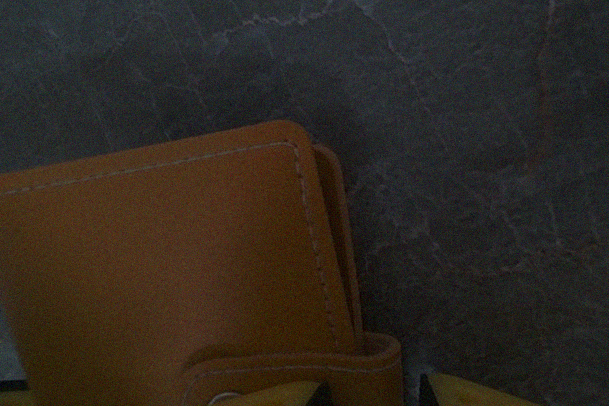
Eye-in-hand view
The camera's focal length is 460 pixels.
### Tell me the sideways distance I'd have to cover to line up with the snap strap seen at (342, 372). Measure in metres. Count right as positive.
-0.005

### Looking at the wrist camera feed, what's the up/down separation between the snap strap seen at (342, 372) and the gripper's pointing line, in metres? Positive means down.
-0.010

